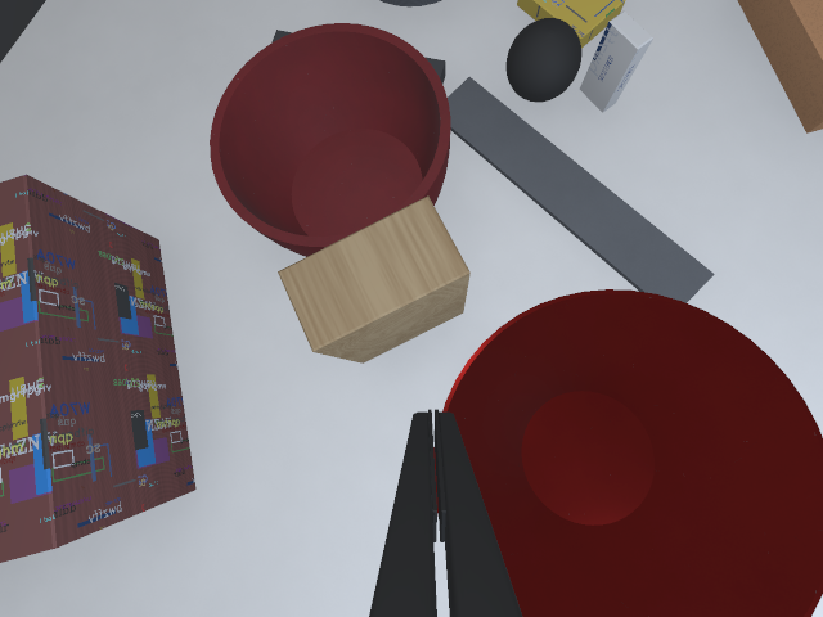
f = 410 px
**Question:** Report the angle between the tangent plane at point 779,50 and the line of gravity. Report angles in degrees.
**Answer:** 0 degrees.

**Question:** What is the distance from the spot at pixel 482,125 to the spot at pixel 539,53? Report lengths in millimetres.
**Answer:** 49 mm.

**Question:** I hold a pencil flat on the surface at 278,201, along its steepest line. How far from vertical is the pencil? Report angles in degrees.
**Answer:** 20 degrees.

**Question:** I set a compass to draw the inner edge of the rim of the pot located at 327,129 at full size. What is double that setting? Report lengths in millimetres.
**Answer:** 110 mm.

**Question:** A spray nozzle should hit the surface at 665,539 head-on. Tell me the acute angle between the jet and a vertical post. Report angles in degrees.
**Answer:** 47 degrees.

